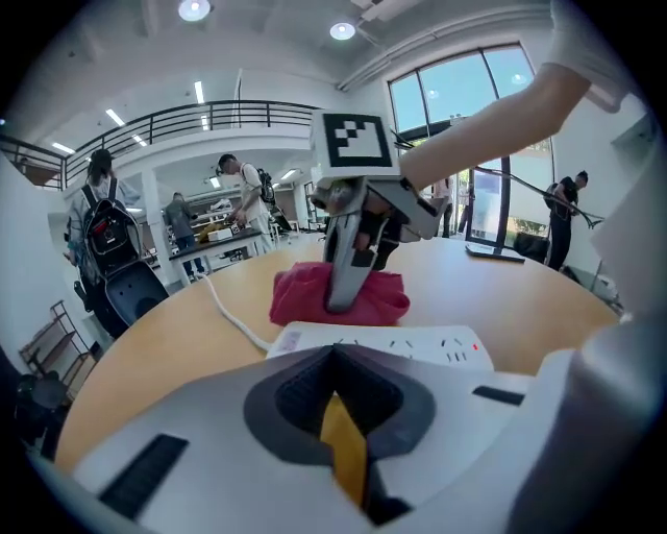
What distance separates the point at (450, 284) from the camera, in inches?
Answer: Approximately 9.1 inches.
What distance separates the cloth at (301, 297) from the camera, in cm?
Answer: Approximately 16.1 centimeters.
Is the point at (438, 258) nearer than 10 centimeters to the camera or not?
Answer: Nope.
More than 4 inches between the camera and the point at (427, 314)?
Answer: Yep.
